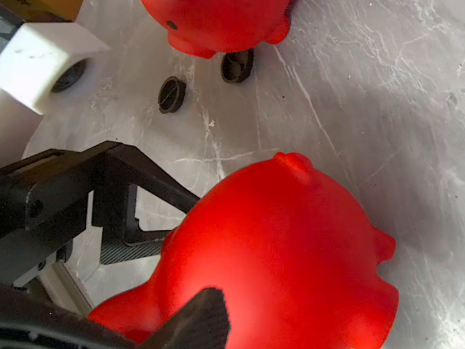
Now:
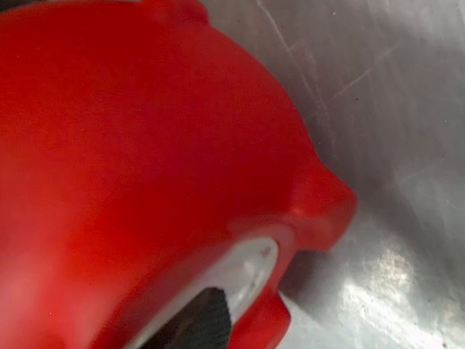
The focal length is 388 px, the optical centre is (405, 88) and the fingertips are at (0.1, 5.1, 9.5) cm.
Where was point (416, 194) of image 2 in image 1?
[409, 242]
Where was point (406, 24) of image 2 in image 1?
[402, 138]
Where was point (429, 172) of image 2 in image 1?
[415, 228]
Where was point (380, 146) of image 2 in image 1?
[388, 213]
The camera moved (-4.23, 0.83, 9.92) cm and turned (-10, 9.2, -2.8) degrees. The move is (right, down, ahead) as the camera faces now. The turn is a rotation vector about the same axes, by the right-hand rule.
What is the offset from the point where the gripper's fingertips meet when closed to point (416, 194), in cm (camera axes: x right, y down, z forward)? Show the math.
Same point in image 1: (409, 242)
Lens distortion: small
Corrected for the turn = (409, 242) rotated by (10, -9.2, 2.8) degrees = (342, 168)
Shift in x = 342 - 416 = -74 px
Pixels from centre = 342 - 405 = -63 px
Depth = (focal length * move right - pixels from centre * move ahead) / shift = (388 * (-4.23) - (-63) * 9.92) / (-74) = (-1641.24 - (-624.96)) / (-74) = -1016.28 / (-74) = 13.7 cm
Right of the camera ~ 0.4 cm
Down from the camera ~ 3.5 cm
From the fingertips = (right, down, depth) - fingertips = (0.4, 3.5, 13.7) - (0.1, 5.1, 9.5) = (0.3, -1.6, 4.2) cm
Would the fingertips close on that exact spot? no
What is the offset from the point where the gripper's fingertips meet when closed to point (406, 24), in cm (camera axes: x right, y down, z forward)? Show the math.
Same point in image 1: (402, 138)
Lens distortion: small
Corrected for the turn = (402, 138) rotated by (10, -9.2, 2.8) degrees = (338, 68)
Shift in x = 338 - 406 = -68 px
Pixels from centre = 338 - 405 = -67 px
Depth = (focal length * move right - pixels from centre * move ahead) / shift = (388 * (-4.23) - (-67) * 9.92) / (-68) = (-1641.24 - (-664.64)) / (-68) = -976.6 / (-68) = 14.4 cm
Right of the camera ~ 0.0 cm
Down from the camera ~ -2.2 cm
From the fingertips = (right, down, depth) - fingertips = (0.0, -2.2, 14.4) - (0.1, 5.1, 9.5) = (-0.1, -7.3, 4.9) cm
Would the fingertips close on that exact spot? no
